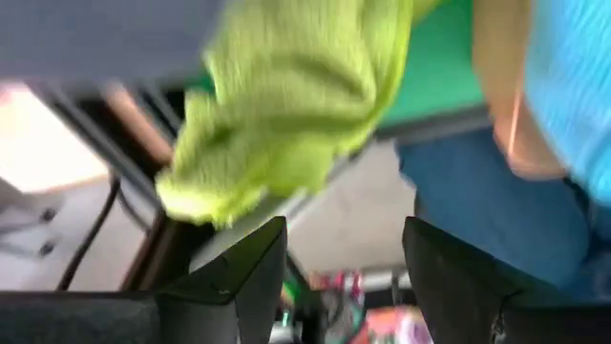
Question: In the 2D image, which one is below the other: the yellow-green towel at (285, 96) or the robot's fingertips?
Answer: The robot's fingertips.

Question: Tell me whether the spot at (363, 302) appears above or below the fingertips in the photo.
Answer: Below.

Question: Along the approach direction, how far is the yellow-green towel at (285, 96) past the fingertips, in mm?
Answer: 20 mm.

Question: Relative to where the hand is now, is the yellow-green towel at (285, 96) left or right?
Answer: Left.

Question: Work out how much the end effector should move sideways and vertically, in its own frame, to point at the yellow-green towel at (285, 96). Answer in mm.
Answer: Left: 18 mm, up: 44 mm.

